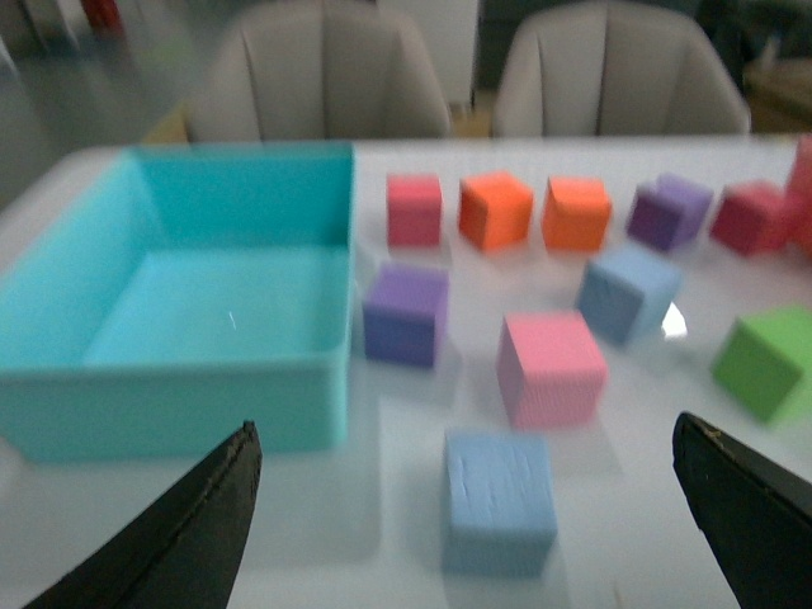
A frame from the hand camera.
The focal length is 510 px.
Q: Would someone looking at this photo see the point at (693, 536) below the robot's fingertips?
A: yes
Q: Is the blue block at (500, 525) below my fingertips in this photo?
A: yes
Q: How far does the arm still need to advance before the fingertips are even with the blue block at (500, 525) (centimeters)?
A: 9.1 cm
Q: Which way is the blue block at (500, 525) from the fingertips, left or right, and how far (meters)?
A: right: 0.040 m
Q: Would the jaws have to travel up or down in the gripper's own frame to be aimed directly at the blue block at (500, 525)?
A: down
